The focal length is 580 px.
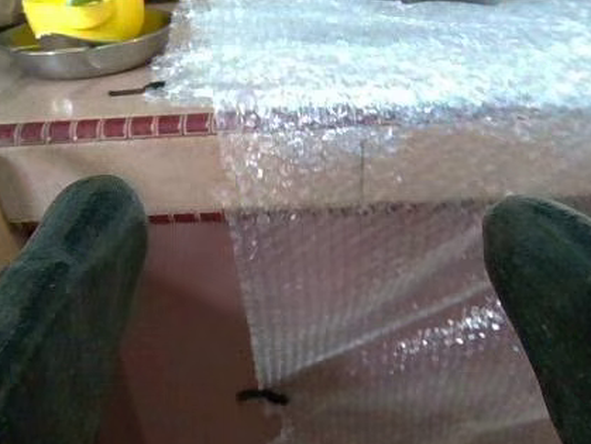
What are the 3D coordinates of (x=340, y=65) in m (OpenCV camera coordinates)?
(0.032, -0.111, 0.400)

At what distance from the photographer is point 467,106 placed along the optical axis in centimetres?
37.9

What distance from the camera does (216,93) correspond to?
0.393 metres

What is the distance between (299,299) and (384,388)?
0.513 ft

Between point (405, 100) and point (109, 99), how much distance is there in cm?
22.7

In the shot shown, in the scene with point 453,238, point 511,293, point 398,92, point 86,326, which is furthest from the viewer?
point 453,238

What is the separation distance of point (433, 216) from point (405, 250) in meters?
0.036

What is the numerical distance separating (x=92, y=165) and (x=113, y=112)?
0.043 meters

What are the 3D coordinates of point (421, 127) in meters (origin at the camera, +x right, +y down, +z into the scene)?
(0.085, -0.064, 0.385)

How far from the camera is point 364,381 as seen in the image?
1.808 feet

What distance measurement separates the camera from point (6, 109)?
431 mm

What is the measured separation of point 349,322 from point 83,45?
0.331 metres

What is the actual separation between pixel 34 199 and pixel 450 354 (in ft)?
1.236

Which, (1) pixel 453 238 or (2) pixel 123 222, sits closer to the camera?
(2) pixel 123 222

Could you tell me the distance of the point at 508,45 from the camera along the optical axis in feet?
1.326

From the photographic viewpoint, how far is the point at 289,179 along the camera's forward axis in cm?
40.4

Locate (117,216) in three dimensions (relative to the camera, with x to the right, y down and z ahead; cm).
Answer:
(-2.8, -0.1, 8.9)

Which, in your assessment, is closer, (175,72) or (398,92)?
(398,92)

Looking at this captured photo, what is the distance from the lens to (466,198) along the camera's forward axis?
1.349 feet

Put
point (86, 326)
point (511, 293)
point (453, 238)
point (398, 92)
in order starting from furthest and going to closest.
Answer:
point (453, 238) > point (398, 92) > point (511, 293) > point (86, 326)

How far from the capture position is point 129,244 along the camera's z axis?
0.092 m

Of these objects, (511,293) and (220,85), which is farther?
(220,85)

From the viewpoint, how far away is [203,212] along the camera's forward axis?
43.1 cm
